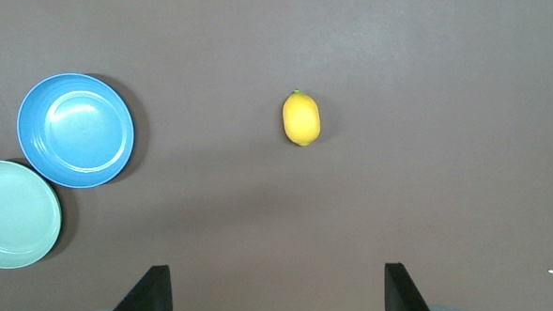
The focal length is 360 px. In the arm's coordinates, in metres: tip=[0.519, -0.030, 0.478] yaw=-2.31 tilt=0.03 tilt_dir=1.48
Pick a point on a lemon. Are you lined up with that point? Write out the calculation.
Lemon: pixel (299, 112)
Spot straight below the gripper: (299, 137)
Gap right in the image: about 0.001 m
Gap up in the image: about 0.043 m
Image right, in the arm's axes = (cos(yaw), sin(yaw)) = (cos(-2.31), sin(-2.31)) = (-0.674, -0.739)
Image up, in the arm's axes = (-sin(yaw), cos(yaw)) = (0.739, -0.674)
Move = gap right * image right + gap up * image up = 0.001 * (-0.674, -0.739) + 0.043 * (0.739, -0.674) = (0.031, -0.030) m
Goal = tip + move = (0.519, -0.030) + (0.031, -0.030) = (0.550, -0.060) m
Distance to move = sqrt(0.031^2 + (-0.030)^2) = 0.043 m
Lined up (within 0.02 m)? 0.043 >= 0.02, so no
